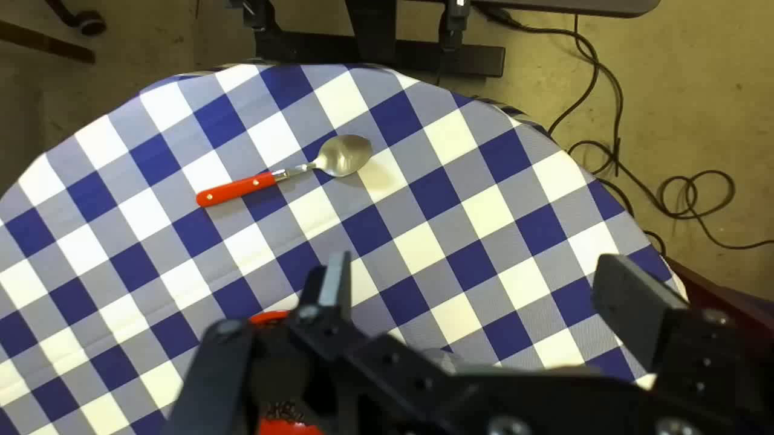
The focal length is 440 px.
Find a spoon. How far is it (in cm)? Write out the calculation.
Location: (345, 151)
Endpoints: (196, 197), (371, 147)
Size in pixels = sqrt((371 - 196)^2 + (197 - 147)^2) = 182 px
Actual size ≈ 18.8 cm
Distance = focal length * actual size / size in pixels = 440 * 18.8 / 182 = 45.5 cm
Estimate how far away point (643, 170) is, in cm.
124.4
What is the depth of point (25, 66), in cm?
120.6
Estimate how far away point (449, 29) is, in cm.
45.4
